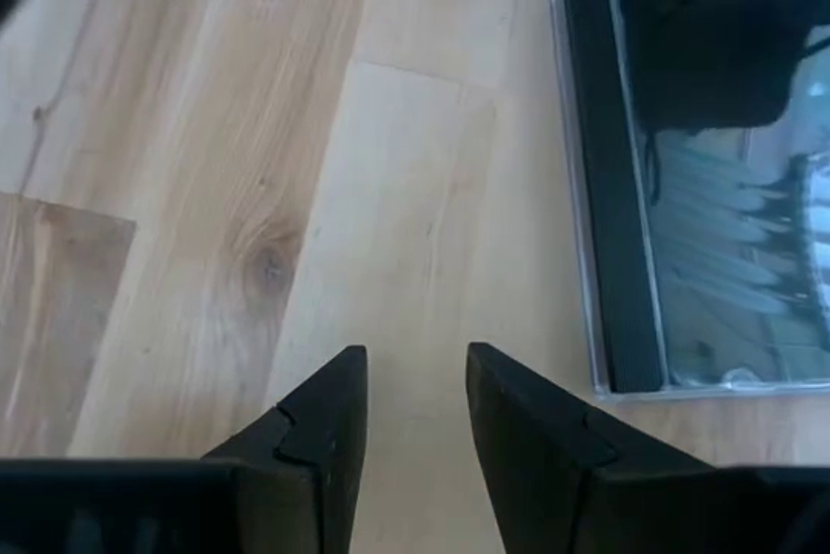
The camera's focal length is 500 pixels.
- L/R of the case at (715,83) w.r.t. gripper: right
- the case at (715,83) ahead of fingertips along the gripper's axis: 6 centimeters
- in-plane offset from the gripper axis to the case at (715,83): right: 9 centimeters; up: 6 centimeters
